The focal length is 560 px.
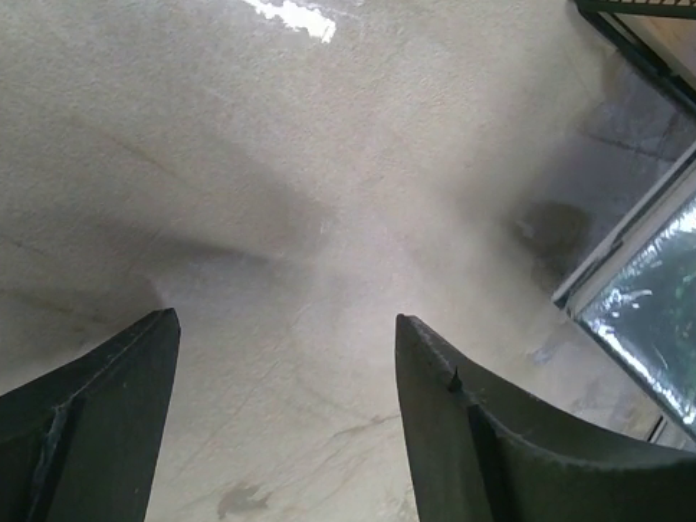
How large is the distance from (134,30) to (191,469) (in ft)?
0.442

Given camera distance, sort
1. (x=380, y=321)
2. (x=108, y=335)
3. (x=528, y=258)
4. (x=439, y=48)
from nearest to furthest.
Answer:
1. (x=108, y=335)
2. (x=439, y=48)
3. (x=380, y=321)
4. (x=528, y=258)

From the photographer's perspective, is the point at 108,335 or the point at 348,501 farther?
the point at 348,501

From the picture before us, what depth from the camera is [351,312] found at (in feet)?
0.632

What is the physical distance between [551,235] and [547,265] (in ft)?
0.050

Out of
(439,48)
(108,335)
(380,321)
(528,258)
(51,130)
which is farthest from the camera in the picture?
(528,258)

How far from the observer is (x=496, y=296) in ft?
0.777

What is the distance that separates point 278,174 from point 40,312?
0.228 ft

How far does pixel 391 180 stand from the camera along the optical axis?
0.177m

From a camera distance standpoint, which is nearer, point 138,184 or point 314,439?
point 138,184

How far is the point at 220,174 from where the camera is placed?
5.66 inches

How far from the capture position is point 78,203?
12.6cm

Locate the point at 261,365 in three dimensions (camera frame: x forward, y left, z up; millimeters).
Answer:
(180, 28, -33)

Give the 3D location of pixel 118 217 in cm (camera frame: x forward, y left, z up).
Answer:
(13.3, 5.6, 1.1)

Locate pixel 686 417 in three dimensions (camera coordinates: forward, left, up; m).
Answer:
(0.192, -0.111, -0.051)

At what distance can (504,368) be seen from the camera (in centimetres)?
26.5

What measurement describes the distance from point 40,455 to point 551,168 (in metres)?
0.199

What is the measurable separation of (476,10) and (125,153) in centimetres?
11.1

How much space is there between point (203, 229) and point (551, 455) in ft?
0.355

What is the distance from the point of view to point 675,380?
18.6 cm

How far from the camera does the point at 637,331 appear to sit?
17.4 centimetres

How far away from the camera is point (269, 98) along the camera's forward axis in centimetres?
14.2
